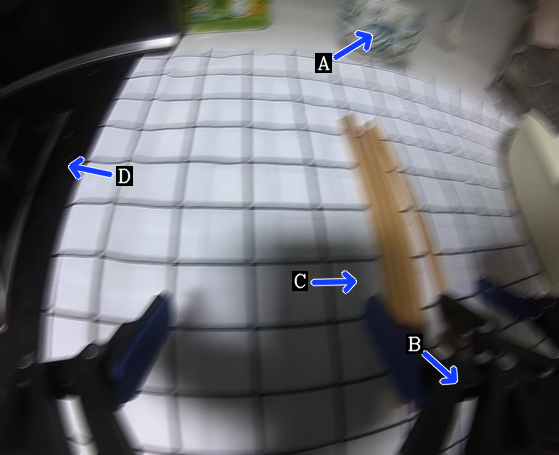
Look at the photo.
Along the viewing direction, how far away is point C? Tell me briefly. In camera coordinates, point C has a depth of 0.162 metres.
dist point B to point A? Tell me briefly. The actual distance between point B and point A is close to 0.353 metres.
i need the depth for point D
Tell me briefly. Point D has a depth from the camera of 0.172 metres.
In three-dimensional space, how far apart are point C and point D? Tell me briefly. A straight line from point C to point D would be 0.247 metres long.
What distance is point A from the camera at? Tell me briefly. In camera coordinates, point A has a depth of 0.251 metres.
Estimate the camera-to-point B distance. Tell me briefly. The depth of point B is 0.055 metres.
